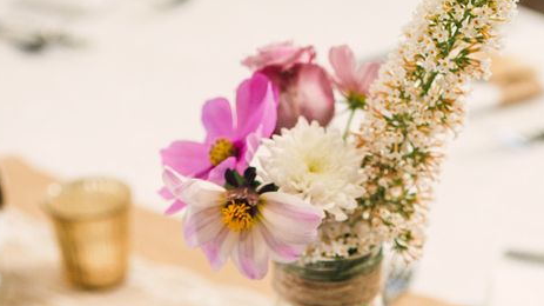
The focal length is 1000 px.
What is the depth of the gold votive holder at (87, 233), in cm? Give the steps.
Endpoints: (89, 177), (89, 290)
True size: about 12.7 cm
Size in the image = 290 - 177 = 113 px
Distance = focal length * true size / size in the image = 1000 * 12.7 / 113 = 112.4 cm
